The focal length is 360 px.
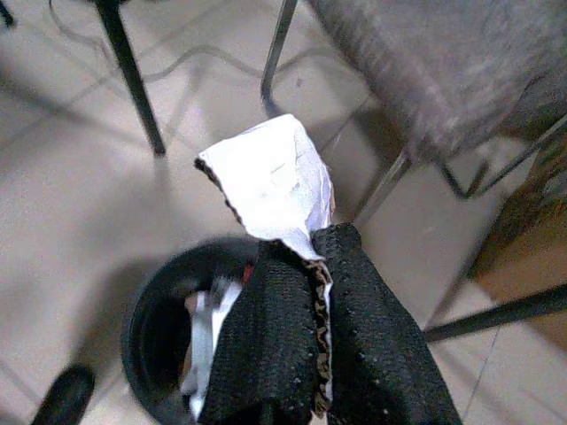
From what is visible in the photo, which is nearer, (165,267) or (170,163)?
(165,267)

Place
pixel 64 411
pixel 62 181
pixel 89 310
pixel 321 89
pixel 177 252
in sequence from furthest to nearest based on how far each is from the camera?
pixel 321 89 → pixel 62 181 → pixel 89 310 → pixel 64 411 → pixel 177 252

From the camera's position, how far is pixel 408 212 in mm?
850

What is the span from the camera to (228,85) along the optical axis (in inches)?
36.68

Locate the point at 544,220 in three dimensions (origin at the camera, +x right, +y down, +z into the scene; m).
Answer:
(0.486, 0.021, 0.663)

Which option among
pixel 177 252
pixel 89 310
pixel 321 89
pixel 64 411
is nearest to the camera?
pixel 177 252

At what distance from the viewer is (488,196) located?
89.4 centimetres

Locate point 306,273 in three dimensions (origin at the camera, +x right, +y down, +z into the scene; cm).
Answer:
(0.5, 1.2, 6.8)

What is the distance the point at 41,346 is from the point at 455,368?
0.780 meters

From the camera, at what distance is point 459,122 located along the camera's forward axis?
1.391 ft

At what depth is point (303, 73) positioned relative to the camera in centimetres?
98.6

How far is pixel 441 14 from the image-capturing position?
49.9cm

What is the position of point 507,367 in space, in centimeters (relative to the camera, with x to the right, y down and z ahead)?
(45.5, 32.3, 72.5)

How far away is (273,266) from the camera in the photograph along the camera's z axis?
0.223 feet

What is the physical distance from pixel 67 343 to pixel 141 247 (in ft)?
0.689

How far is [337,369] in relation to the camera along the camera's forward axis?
0.201 feet

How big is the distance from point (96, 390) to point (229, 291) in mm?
302

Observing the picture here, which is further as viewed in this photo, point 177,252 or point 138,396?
point 177,252

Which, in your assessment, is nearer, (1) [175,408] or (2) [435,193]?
(1) [175,408]

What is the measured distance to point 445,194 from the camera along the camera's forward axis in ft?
2.893

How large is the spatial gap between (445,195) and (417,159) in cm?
48.7

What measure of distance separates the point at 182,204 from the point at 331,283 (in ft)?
2.457

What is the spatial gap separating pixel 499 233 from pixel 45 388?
3.106ft
